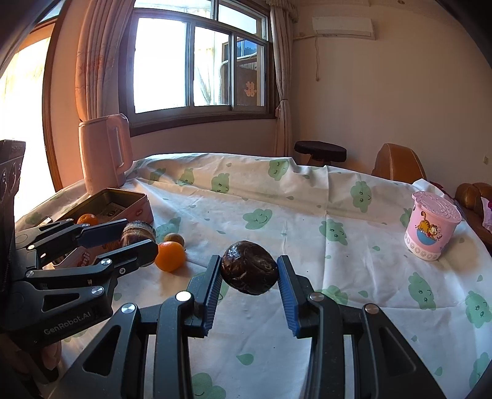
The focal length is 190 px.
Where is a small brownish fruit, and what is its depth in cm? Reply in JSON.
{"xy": [174, 238], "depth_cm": 22.8}
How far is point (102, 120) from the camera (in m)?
0.34
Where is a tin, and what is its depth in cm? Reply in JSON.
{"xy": [129, 199], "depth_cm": 31.2}
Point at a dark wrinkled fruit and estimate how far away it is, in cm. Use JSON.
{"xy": [250, 271], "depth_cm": 9.9}
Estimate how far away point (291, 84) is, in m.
1.99
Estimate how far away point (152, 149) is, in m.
1.17
